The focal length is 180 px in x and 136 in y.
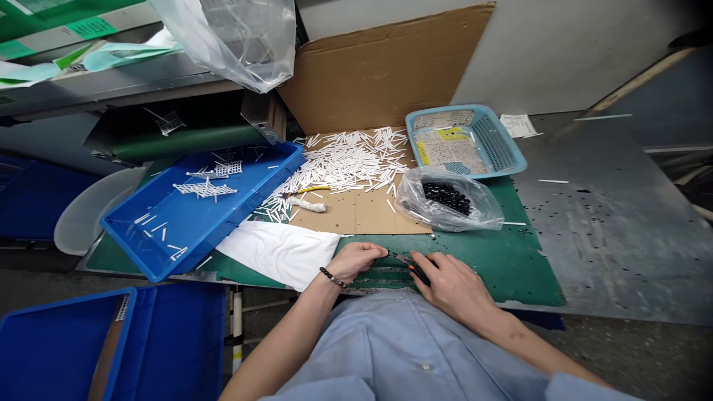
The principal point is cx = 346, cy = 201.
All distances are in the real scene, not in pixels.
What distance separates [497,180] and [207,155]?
3.013ft

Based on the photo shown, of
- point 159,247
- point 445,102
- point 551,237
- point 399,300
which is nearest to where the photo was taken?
point 399,300

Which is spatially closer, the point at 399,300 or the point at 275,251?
the point at 399,300

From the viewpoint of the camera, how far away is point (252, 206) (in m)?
0.520

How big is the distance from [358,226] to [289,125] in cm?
53.3

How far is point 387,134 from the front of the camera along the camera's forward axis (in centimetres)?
55.0

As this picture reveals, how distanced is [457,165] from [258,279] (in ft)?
2.060

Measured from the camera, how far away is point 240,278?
44.3 centimetres

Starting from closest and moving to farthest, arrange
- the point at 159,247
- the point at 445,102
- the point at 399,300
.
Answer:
the point at 399,300 → the point at 445,102 → the point at 159,247

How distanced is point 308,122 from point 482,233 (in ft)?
2.008

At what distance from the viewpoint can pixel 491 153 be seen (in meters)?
0.454

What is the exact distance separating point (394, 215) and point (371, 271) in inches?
6.97

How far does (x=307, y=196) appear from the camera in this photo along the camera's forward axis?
0.497 meters

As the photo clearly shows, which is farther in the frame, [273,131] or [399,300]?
[273,131]

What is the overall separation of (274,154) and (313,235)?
1.307 feet

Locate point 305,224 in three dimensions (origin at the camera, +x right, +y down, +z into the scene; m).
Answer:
(-0.106, 0.079, 0.464)

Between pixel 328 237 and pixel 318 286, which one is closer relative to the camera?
pixel 318 286

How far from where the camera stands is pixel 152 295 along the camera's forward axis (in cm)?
48.2

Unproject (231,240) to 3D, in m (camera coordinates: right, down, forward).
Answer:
(-0.315, 0.142, 0.490)

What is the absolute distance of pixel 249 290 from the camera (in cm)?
134.8

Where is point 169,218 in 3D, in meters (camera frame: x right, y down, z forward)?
(-0.570, 0.074, 0.572)

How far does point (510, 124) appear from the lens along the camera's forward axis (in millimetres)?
499

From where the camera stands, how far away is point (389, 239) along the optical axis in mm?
415
